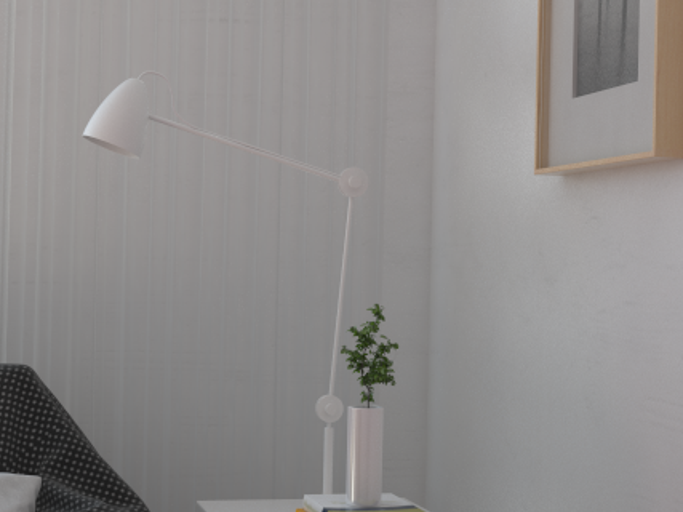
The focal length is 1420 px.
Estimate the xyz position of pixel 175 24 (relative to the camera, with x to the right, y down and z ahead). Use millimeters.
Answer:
(-335, -465, 2845)

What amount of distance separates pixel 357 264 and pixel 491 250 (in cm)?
35

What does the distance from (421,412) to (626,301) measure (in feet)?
3.18

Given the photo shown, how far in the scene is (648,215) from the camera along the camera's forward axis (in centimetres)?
210

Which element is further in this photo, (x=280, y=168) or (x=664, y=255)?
(x=280, y=168)

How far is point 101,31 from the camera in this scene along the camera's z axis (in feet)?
9.19

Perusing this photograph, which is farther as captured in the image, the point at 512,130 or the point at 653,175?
the point at 512,130

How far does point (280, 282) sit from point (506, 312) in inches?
20.5

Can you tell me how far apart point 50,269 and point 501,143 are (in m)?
0.92

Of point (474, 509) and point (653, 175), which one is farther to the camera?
point (474, 509)

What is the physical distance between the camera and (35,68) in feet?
9.07

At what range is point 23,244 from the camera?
9.12 feet

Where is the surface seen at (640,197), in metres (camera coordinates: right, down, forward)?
(0.45, -0.09, 2.13)

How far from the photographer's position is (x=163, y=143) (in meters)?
2.83

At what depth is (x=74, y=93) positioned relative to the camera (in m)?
2.80

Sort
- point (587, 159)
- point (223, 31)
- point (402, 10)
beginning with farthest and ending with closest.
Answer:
point (402, 10) > point (223, 31) > point (587, 159)

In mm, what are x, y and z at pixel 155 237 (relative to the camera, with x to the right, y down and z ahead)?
(-374, -37, 2846)

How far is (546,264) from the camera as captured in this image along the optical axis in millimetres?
2463

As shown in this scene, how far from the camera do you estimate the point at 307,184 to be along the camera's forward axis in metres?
2.94

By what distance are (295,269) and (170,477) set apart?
49 cm

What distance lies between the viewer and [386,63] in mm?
2989

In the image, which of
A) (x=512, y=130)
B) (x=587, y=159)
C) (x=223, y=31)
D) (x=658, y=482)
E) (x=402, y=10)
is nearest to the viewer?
(x=658, y=482)

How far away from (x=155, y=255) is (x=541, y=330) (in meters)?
0.82
